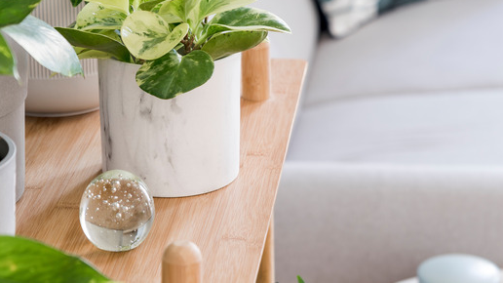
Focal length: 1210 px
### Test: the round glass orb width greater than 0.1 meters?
No

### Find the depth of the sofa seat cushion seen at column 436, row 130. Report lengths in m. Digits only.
2.65

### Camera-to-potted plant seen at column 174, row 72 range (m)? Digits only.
1.23

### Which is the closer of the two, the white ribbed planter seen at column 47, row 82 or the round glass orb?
round glass orb

